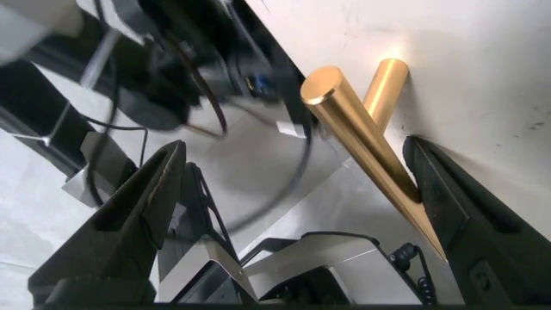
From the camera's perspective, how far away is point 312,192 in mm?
948

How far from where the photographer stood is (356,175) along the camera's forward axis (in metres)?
0.88

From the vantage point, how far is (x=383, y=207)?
77.0 cm

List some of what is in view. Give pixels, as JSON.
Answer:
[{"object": "gold handle", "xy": [362, 129]}]
